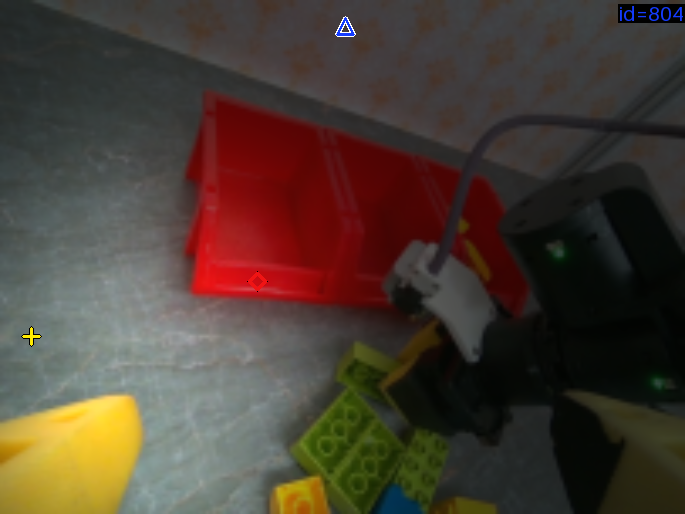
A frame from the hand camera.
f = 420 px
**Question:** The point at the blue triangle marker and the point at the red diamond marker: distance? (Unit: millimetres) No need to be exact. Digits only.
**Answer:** 424

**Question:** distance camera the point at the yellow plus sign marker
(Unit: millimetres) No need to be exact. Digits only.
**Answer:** 263

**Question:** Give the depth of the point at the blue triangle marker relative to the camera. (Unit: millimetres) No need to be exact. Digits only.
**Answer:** 574

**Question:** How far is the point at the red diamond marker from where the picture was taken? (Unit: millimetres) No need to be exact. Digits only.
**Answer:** 326

